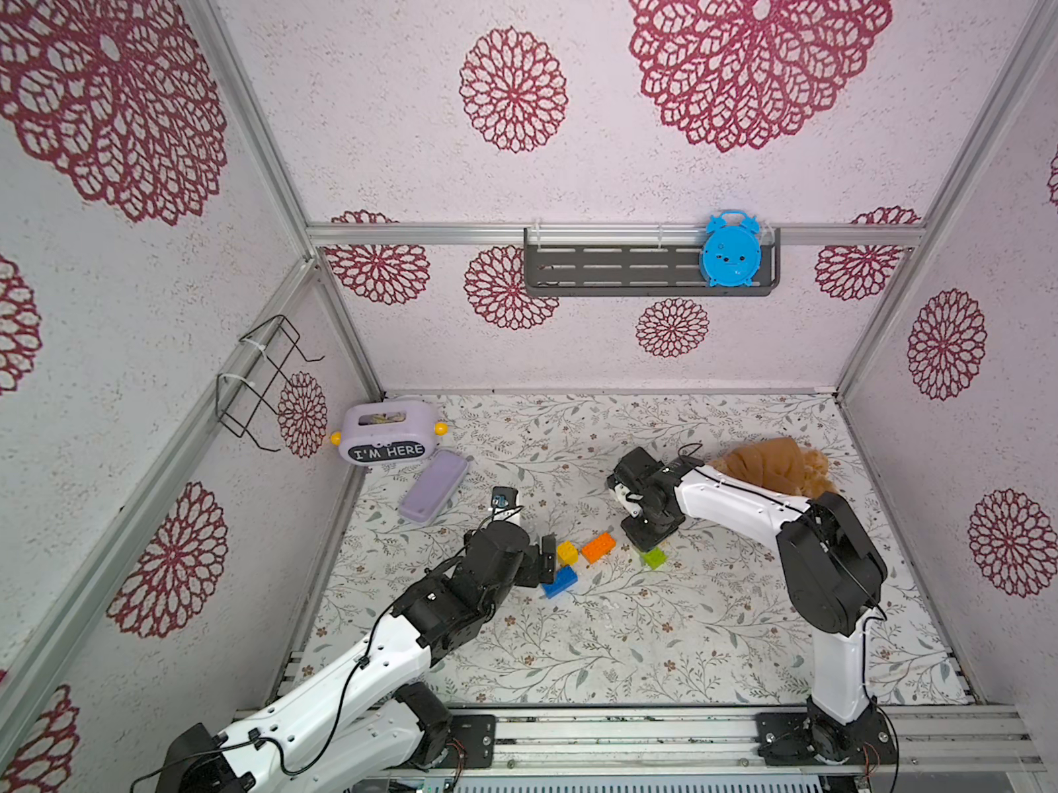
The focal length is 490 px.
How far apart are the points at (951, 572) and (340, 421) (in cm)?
126.1
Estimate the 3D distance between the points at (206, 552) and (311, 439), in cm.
32.1
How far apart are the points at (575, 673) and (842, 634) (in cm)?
45.0
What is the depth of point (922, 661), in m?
0.837
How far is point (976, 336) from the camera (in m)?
0.863
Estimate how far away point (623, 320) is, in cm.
113.5
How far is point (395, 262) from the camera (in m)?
1.012
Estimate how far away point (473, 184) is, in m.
0.890
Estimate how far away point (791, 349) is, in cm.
120.1
